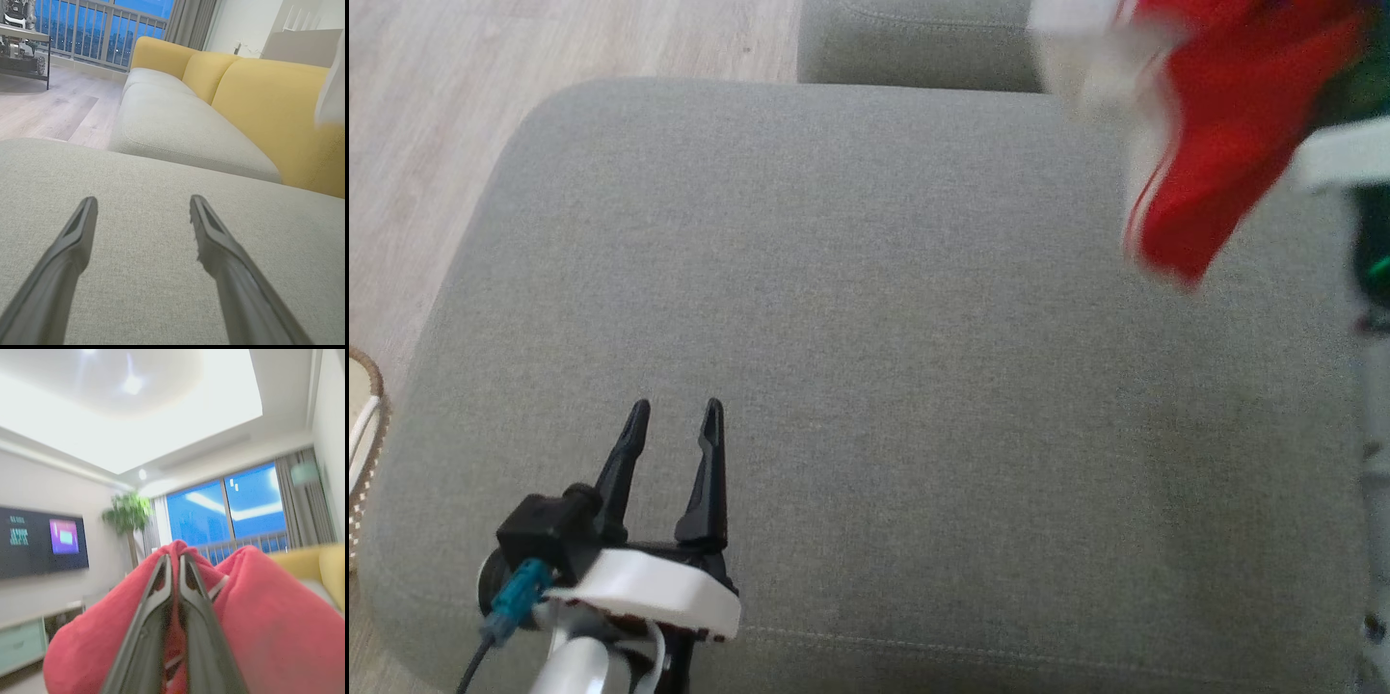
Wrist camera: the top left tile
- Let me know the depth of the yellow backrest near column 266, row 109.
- Around 97.6 cm.
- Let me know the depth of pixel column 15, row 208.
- Around 26.3 cm.
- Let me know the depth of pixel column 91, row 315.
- Around 19.5 cm.
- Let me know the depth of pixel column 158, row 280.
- Around 24.2 cm.
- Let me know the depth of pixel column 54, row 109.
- Around 155.7 cm.
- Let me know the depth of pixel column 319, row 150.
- Around 71.6 cm.
